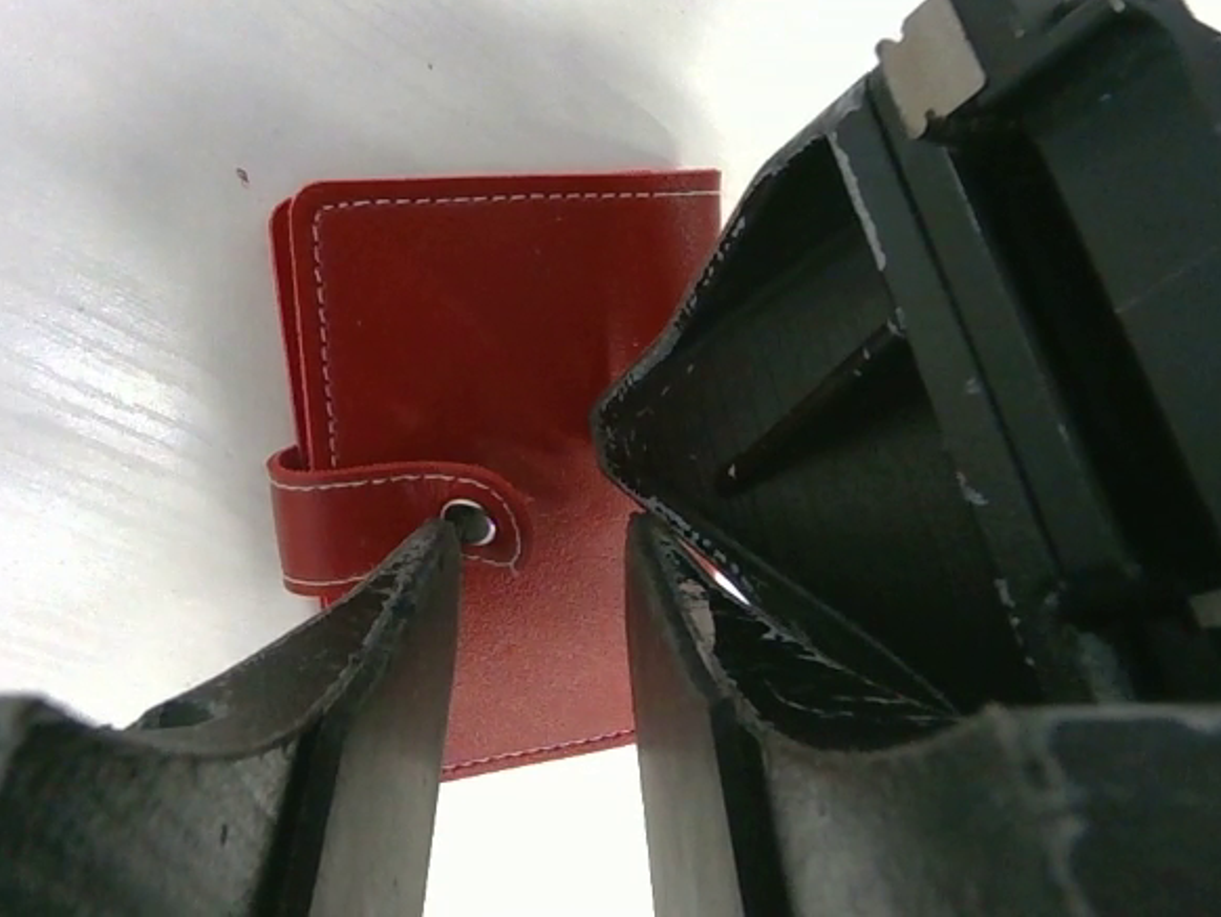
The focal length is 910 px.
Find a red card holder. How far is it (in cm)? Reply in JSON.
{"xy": [479, 292], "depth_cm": 13.9}
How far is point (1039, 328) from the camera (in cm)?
6.7
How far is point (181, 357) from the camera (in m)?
0.15
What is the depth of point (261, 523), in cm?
16.0
